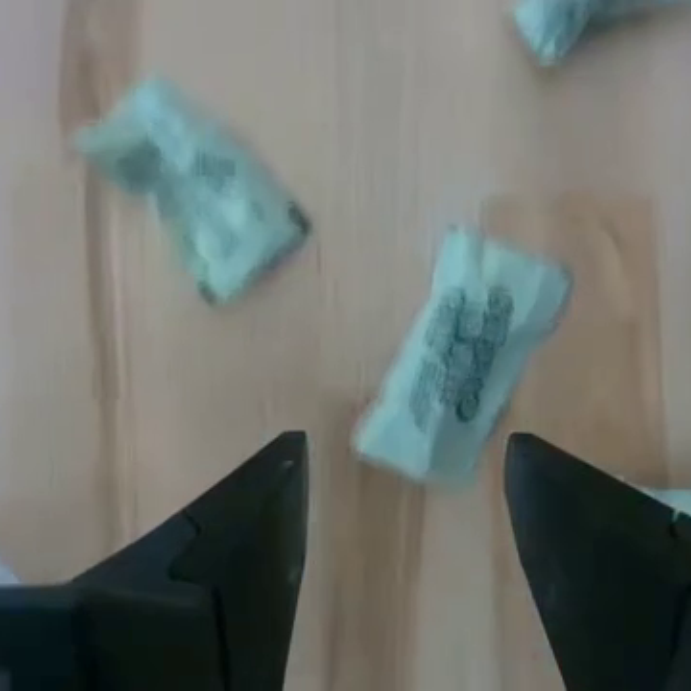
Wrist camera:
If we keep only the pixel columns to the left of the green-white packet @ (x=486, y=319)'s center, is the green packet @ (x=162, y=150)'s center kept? Yes.
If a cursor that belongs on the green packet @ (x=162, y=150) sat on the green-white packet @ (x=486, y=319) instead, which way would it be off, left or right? Right.
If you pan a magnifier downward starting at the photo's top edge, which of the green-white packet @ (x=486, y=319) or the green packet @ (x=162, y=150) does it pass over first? The green packet.
